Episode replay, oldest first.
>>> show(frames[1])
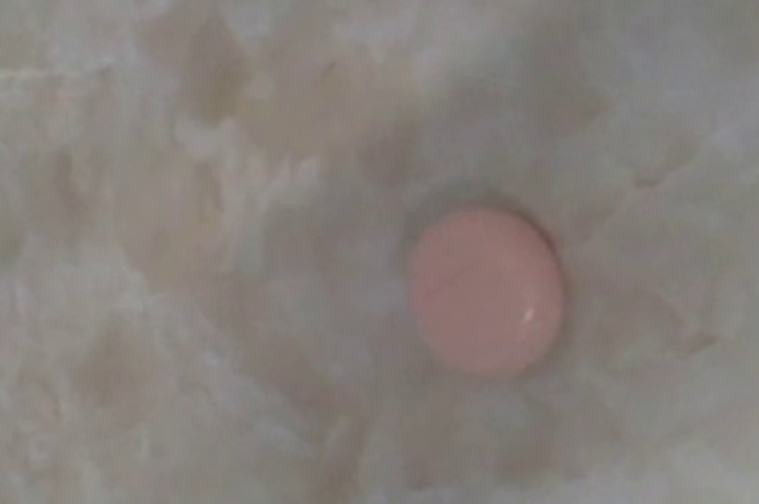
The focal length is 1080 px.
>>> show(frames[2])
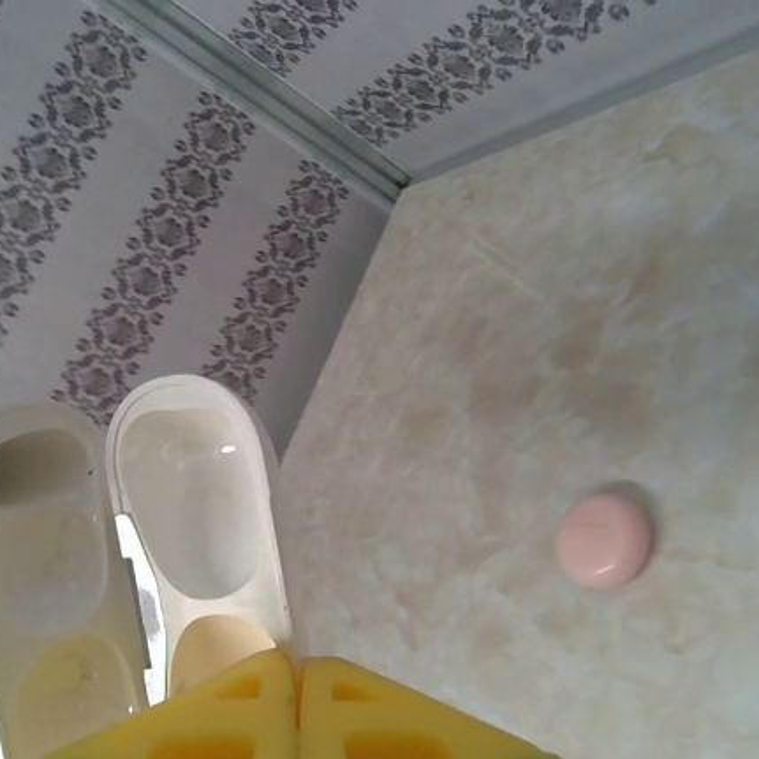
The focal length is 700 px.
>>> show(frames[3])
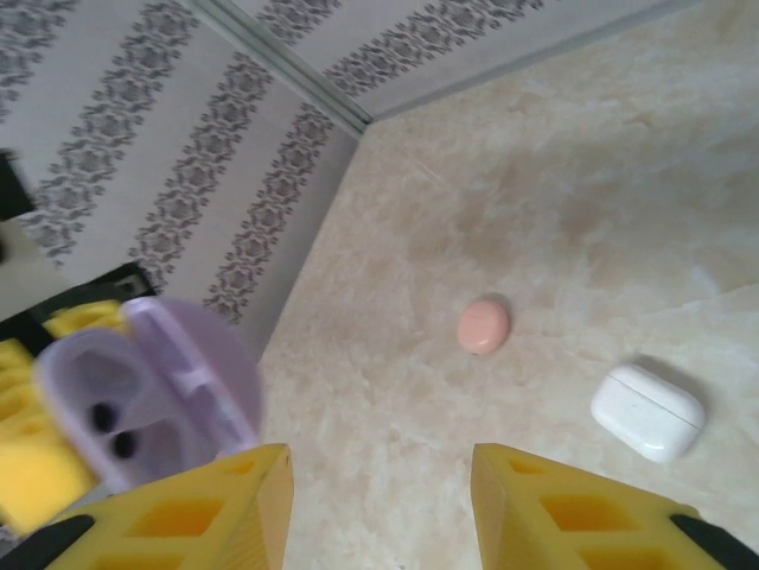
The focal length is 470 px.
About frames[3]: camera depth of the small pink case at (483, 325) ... 400 mm
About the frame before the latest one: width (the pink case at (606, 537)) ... 45 mm
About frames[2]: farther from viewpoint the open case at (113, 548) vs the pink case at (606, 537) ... the pink case
